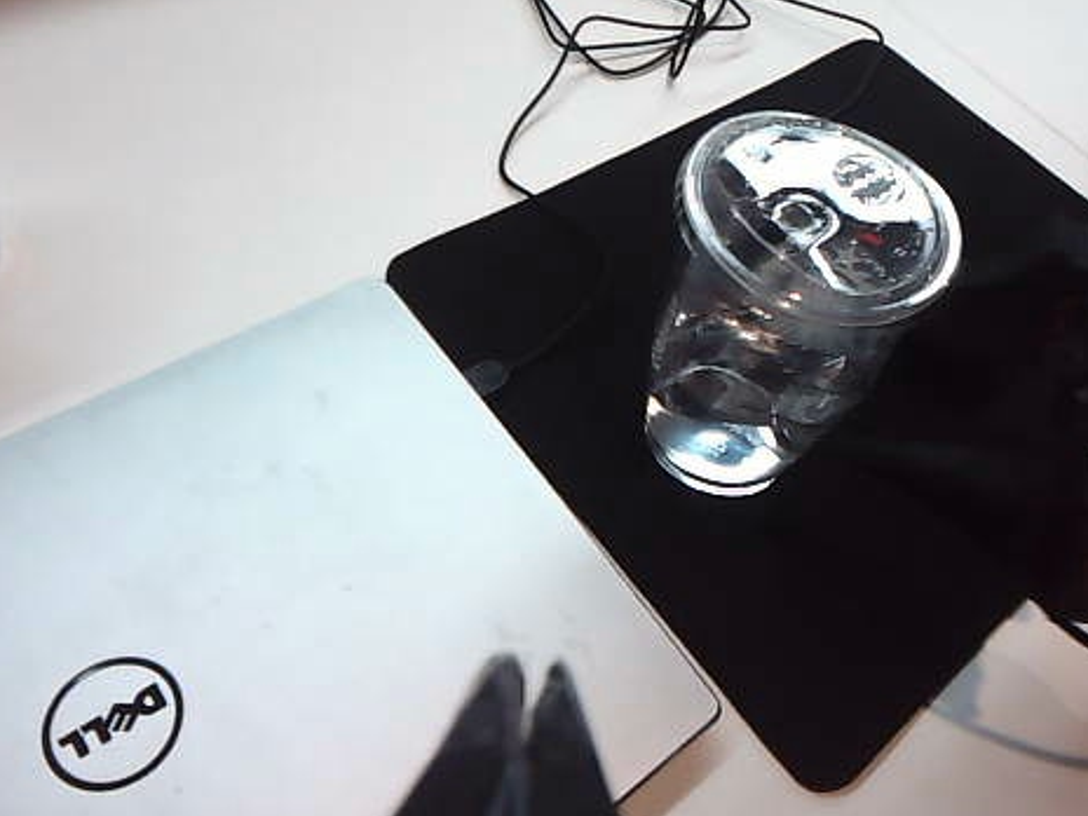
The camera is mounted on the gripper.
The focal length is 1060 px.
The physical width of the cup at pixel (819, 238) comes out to 8.0 cm.
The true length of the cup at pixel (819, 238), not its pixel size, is 14.0 cm.
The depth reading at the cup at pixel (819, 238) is 34.4 cm.
